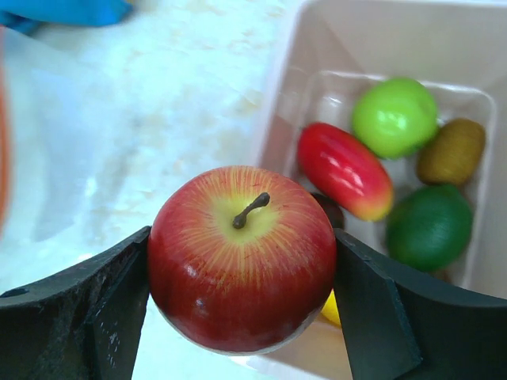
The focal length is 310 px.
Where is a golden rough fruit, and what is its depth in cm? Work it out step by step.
Pixel: (449, 160)
Endpoints: (439, 183), (465, 119)
Size in the image = sqrt((465 - 439)^2 + (183 - 119)^2) = 69 px
Physical size ≈ 6.6 cm
Depth = focal length * physical size / size in the image = 310 * 6.6 / 69 = 29.7 cm
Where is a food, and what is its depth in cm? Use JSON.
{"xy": [240, 280], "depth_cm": 9.5}
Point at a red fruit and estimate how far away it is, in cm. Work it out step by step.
Pixel: (335, 161)
Endpoints: (301, 135), (391, 207)
Size in the image = sqrt((391 - 301)^2 + (207 - 135)^2) = 115 px
Physical size ≈ 11.2 cm
Depth = focal length * physical size / size in the image = 310 * 11.2 / 115 = 30.2 cm
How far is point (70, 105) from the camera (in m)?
0.45
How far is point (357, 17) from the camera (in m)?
0.26
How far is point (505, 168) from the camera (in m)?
0.26
